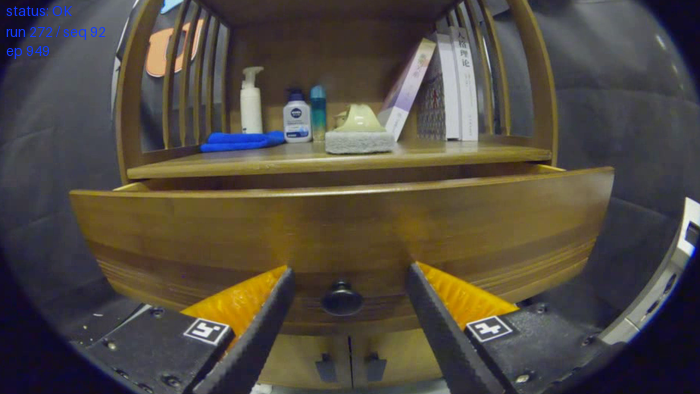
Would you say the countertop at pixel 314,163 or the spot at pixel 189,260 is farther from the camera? the countertop at pixel 314,163
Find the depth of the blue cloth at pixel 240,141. 40.0 cm
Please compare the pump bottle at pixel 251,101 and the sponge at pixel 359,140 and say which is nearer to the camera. the sponge
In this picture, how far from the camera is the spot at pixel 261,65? 47.6 cm
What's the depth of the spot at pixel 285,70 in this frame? 48.7 cm
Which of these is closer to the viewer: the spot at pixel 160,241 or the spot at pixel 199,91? the spot at pixel 160,241
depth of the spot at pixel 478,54 32.5 cm
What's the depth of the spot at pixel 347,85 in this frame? 51.0 cm
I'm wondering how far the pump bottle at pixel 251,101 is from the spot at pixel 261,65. 13.9 cm
